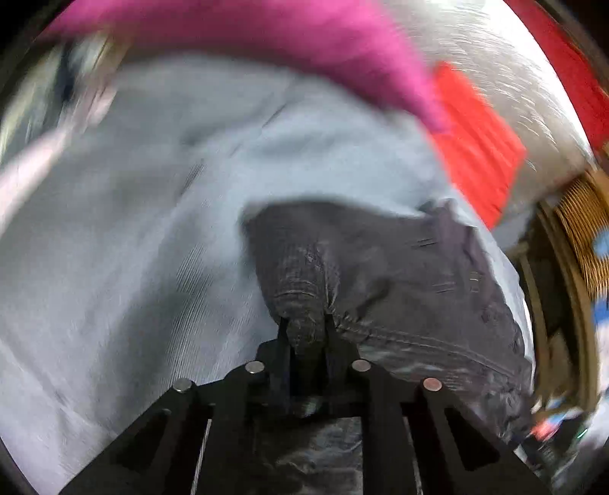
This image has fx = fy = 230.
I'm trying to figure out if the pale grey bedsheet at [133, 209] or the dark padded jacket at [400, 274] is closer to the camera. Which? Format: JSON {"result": "pale grey bedsheet"}
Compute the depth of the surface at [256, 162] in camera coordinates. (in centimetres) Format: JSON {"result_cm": 19.1}
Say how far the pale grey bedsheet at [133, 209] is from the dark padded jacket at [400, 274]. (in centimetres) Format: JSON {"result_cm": 21.3}
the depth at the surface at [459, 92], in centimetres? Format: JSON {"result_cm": 38.3}
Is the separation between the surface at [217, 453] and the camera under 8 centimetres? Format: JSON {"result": true}
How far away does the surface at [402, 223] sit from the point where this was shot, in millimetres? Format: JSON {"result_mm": 235}
